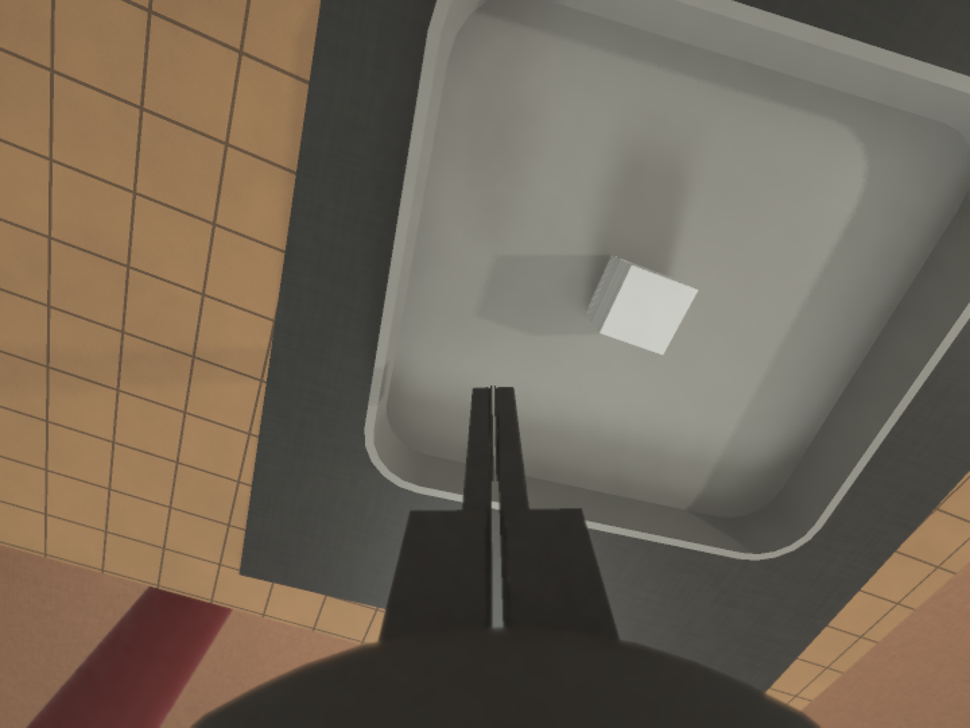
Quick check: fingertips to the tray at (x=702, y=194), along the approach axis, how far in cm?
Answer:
4.4 cm
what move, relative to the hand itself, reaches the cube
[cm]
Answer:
5.5 cm to the right; 3.4 cm up; 1.7 cm forward
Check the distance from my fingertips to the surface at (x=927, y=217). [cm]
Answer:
19.4 cm
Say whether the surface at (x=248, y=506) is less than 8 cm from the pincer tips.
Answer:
no
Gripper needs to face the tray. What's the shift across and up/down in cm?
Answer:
8.5 cm to the right; 7.3 cm up
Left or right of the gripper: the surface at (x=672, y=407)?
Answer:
right
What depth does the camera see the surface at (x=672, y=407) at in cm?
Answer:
20.6 cm
